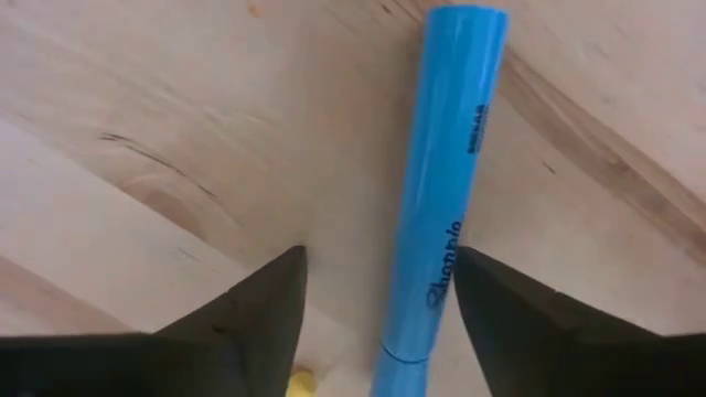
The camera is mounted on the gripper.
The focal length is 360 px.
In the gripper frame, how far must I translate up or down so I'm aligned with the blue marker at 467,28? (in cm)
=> Up: 6.4 cm
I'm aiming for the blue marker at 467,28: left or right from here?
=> Right
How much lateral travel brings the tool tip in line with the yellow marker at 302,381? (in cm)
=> Left: 2.7 cm
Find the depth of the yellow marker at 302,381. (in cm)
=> About 12.2 cm
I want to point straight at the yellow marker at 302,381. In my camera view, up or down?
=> Down
